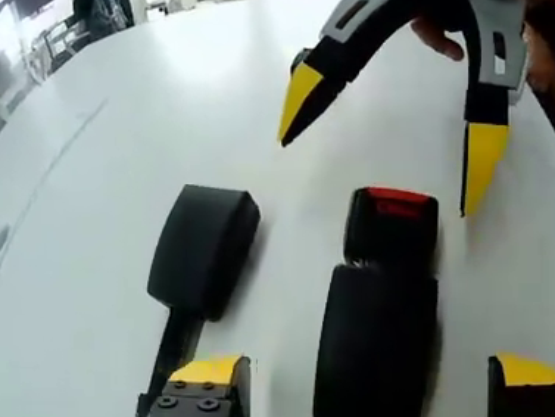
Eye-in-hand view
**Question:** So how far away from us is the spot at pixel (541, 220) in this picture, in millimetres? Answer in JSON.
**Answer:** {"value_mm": 154}

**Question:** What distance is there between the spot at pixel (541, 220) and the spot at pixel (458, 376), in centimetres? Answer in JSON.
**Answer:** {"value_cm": 12.5}

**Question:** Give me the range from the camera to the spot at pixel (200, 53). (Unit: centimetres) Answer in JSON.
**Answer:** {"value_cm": 42.2}

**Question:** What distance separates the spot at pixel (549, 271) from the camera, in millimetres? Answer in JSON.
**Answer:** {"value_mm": 132}

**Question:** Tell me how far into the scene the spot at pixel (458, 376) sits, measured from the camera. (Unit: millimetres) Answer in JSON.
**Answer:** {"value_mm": 117}

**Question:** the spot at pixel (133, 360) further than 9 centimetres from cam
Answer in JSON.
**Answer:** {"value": true}

